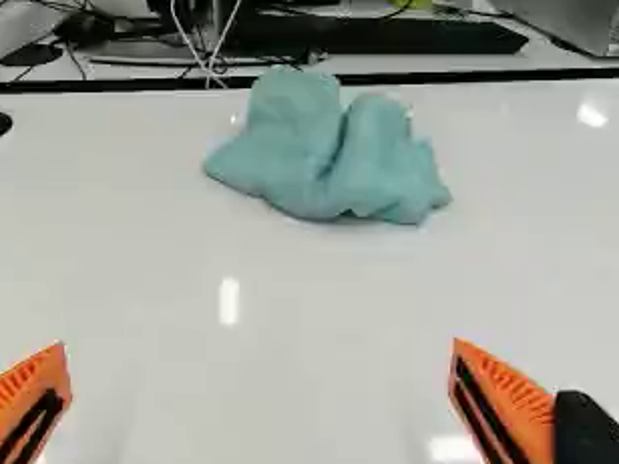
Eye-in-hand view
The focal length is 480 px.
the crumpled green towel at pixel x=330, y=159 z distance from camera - 17.2 inches
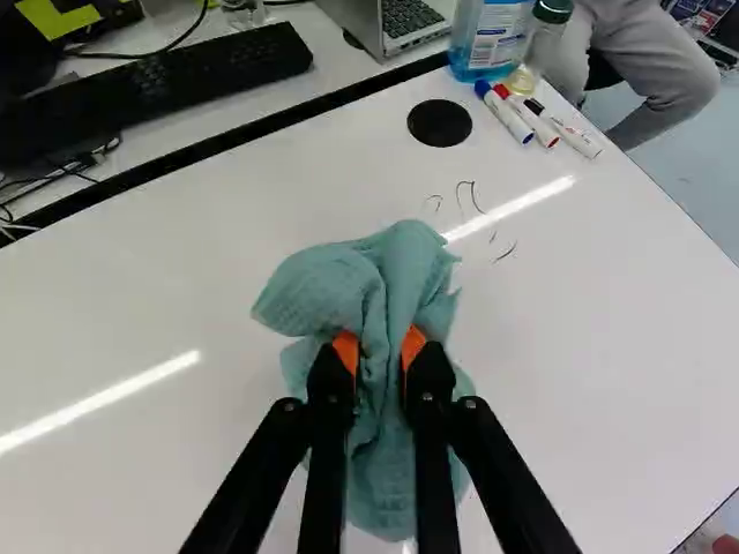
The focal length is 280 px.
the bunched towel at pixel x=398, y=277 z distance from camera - 5.1 inches
